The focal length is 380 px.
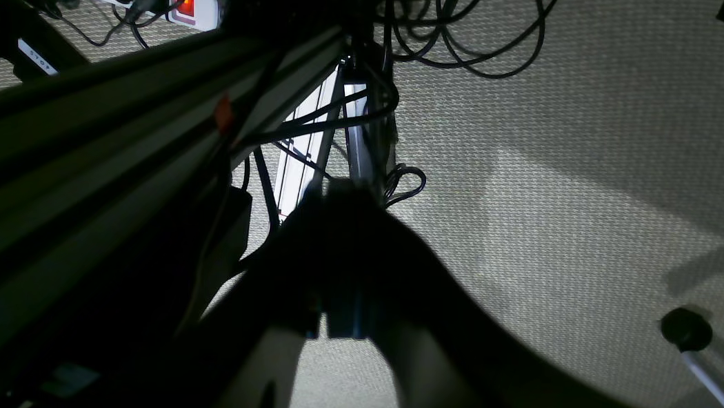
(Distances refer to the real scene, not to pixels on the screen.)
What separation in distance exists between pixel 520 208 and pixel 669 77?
0.25 meters

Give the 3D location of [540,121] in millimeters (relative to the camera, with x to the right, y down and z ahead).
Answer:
(256, -118, 560)

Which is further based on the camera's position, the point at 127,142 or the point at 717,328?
the point at 717,328

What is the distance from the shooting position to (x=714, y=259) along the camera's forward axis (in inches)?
25.32

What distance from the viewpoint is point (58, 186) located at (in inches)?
3.82

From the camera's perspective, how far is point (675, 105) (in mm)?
527

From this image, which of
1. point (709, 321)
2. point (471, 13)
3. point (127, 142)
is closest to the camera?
point (127, 142)

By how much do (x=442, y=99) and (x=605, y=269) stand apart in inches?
16.87

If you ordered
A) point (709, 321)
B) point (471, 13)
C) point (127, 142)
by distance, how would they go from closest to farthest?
point (127, 142) < point (471, 13) < point (709, 321)

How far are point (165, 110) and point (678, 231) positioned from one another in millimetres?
760

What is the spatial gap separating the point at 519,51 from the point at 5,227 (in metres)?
0.56

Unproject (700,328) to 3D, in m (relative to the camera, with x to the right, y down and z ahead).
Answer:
(0.595, 0.219, 0.682)

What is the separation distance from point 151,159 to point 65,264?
0.138 feet

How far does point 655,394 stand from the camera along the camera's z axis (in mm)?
842

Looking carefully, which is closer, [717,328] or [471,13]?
[471,13]

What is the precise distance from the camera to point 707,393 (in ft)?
2.68

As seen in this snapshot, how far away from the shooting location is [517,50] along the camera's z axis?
51.9 cm

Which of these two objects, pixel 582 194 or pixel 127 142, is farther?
pixel 582 194

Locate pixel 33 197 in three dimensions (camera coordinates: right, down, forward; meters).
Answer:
(-0.084, -0.002, 0.091)

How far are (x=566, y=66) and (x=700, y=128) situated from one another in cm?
20.8

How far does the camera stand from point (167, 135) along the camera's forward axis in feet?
0.44

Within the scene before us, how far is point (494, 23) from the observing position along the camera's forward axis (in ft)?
1.66

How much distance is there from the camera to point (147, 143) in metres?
0.12
